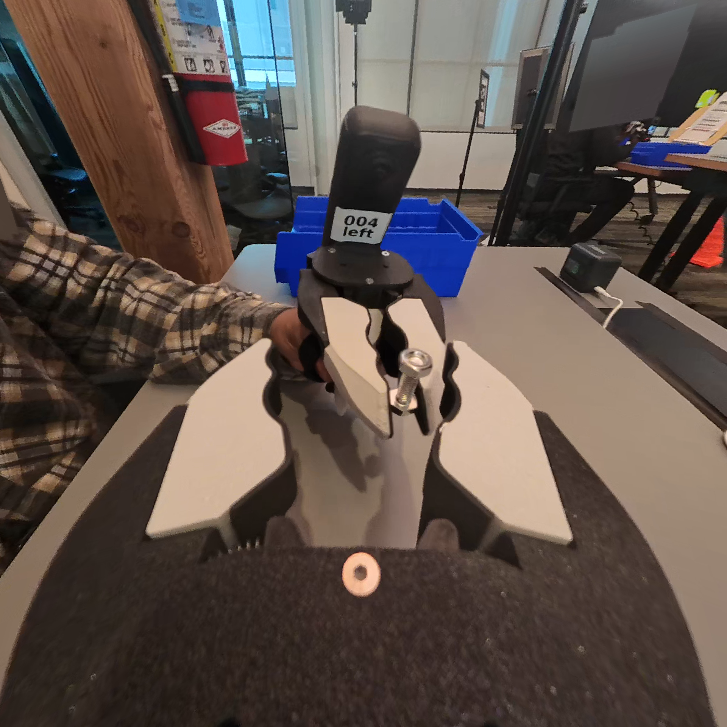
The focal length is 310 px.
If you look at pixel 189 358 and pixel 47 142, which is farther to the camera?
pixel 47 142

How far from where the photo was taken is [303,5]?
326.0cm

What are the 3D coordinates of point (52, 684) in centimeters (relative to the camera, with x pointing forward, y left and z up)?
(4.1, 4.2, -4.3)

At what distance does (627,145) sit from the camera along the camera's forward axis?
1.881 metres

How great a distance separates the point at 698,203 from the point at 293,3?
4.230m

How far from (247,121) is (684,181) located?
9.678 ft

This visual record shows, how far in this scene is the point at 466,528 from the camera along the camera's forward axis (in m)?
0.067

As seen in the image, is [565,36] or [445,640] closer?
[445,640]

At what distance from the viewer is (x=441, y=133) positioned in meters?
4.248

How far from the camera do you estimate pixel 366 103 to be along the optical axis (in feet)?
13.029

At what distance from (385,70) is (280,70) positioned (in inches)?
52.15

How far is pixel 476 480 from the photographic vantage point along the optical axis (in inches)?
2.71

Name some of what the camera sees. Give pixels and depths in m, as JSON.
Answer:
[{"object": "blue plastic bin", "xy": [432, 251], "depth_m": 0.428}]

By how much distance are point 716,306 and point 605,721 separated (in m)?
3.134

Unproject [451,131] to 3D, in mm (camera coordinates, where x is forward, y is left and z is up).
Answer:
(4281, -1230, 3260)

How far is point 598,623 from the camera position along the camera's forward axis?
0.048 m

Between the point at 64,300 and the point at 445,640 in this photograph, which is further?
the point at 64,300

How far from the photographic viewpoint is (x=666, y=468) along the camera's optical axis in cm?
26.1
